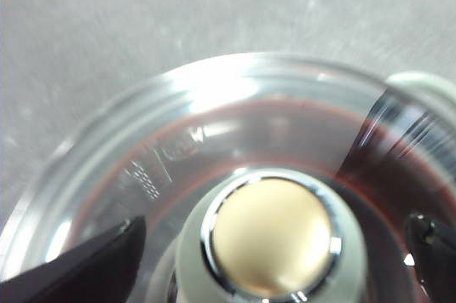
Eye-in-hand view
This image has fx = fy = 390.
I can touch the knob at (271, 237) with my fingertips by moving 0.2 centimetres left, 0.1 centimetres down and 0.6 centimetres back.
